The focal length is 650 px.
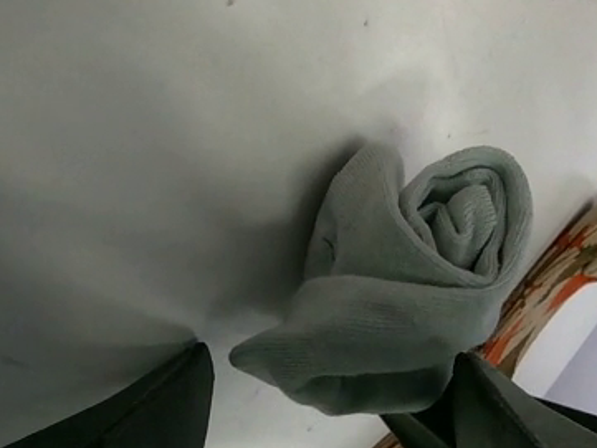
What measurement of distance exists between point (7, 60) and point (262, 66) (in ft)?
0.144

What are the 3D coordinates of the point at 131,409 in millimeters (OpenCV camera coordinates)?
(-27, 30, 104)

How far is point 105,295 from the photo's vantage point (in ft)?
0.392

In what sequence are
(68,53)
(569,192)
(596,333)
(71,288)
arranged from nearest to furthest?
(68,53) → (71,288) → (569,192) → (596,333)

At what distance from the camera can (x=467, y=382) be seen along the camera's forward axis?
127mm

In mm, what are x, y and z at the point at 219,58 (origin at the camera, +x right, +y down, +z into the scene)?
(-13, -27, 111)

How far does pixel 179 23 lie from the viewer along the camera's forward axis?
0.334 feet

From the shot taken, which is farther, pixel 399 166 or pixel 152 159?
pixel 399 166

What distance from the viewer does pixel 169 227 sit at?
12.2 centimetres

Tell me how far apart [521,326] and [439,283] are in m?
0.234

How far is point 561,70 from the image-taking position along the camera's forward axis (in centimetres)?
21.2

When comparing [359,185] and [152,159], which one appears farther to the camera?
[359,185]

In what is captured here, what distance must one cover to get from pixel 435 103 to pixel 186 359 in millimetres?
88

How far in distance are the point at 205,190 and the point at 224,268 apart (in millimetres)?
22

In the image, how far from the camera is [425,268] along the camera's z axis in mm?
118

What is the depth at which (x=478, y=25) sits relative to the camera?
0.161 meters

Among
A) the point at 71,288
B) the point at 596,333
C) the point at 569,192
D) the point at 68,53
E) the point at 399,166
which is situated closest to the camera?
the point at 68,53

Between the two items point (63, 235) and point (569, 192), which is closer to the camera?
point (63, 235)

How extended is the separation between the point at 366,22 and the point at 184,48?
0.043m

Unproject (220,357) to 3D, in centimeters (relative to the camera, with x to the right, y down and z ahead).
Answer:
(-1.9, 3.3, 15.7)

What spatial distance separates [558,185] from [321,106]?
179mm

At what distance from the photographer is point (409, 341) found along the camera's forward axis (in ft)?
0.385

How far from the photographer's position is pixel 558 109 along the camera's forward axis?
229mm
